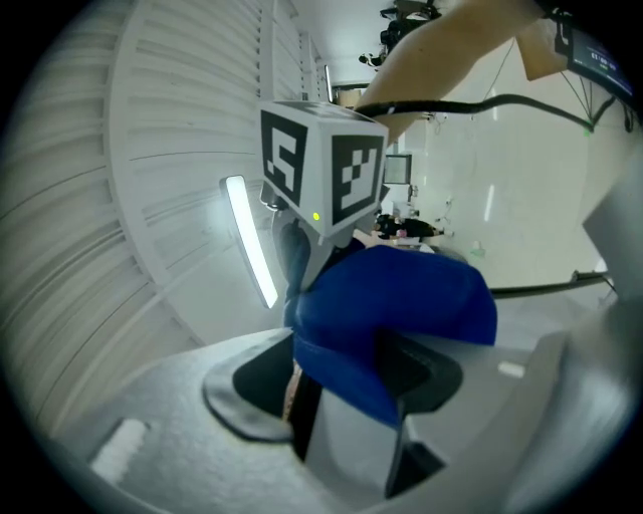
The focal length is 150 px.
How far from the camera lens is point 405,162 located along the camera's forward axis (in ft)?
13.96

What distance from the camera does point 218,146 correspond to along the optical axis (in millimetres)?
967

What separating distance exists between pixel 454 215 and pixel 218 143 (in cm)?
334.9

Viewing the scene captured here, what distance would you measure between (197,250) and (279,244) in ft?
3.89

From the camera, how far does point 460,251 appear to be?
1996 mm

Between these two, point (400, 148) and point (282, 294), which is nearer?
point (282, 294)

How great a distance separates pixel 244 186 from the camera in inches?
33.84

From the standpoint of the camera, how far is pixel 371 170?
0.364ft

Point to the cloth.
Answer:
[403,301]

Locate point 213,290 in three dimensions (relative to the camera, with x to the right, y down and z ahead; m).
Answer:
(-0.977, 0.288, 1.066)

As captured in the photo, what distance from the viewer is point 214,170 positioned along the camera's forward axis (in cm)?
99.0

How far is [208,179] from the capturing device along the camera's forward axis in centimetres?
95.2

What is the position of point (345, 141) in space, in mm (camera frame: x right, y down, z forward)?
(9, -74, 84)

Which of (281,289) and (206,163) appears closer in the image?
(206,163)

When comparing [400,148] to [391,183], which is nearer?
[400,148]

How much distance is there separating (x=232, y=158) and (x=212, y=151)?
0.24 metres

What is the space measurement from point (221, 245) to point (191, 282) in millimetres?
407

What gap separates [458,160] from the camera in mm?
1811
